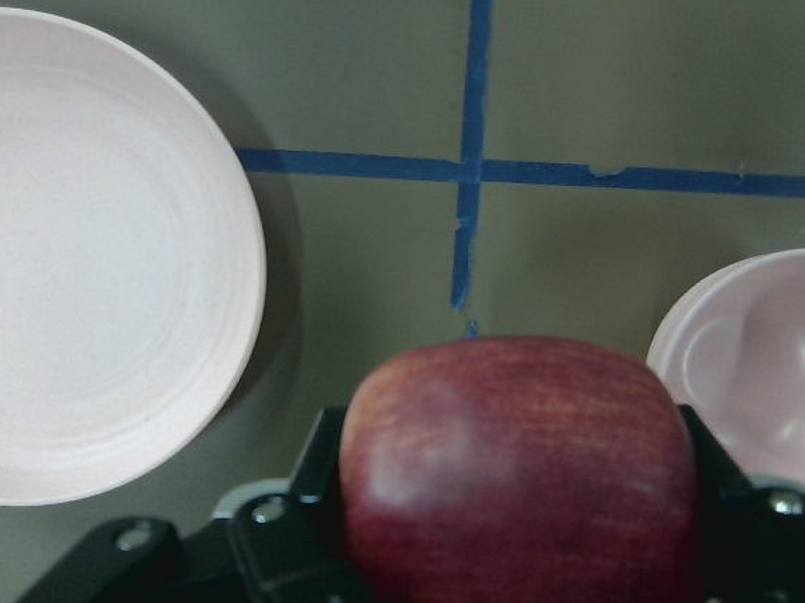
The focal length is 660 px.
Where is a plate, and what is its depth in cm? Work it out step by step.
Location: (114, 257)
Edge pixels: (130, 47), (130, 481)
Size in the image = 481 - 47 = 434 px
Actual size ≈ 17.4 cm
Depth = focal length * actual size / size in the image = 660 * 17.4 / 434 = 26.5 cm
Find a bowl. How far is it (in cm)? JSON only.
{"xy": [791, 369], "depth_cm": 31.7}
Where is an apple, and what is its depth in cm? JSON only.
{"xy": [519, 475], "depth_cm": 11.5}
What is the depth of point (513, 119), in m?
0.290
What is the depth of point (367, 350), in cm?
30.0
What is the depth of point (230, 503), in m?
0.112
